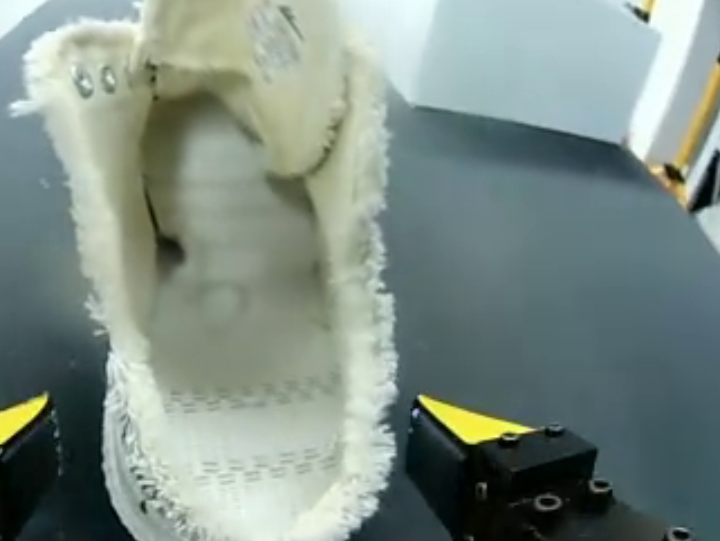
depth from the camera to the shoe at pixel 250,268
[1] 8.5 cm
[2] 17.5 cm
[2] 17.5 cm
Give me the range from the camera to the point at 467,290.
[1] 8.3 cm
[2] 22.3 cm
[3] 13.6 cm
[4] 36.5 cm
[2] 22.3 cm
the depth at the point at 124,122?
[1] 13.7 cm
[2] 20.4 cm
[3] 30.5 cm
[1] 13.7 cm
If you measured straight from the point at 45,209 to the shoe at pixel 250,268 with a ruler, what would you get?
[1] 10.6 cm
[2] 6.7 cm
[1] 10.6 cm
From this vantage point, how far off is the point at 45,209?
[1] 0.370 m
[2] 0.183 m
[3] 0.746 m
[2] 0.183 m
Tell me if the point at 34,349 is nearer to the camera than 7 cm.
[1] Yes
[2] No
[2] No
